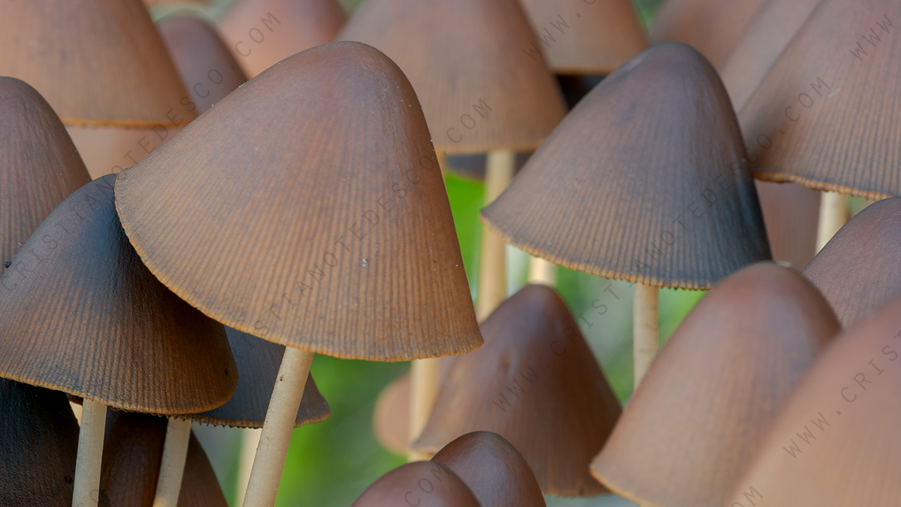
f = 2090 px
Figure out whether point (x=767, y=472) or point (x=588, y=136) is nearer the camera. Point (x=767, y=472)
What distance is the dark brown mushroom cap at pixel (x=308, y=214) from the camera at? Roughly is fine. 16 centimetres
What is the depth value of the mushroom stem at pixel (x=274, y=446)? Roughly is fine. 17 centimetres
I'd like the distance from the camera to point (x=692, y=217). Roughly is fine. 18 centimetres
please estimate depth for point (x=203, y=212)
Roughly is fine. 16 centimetres
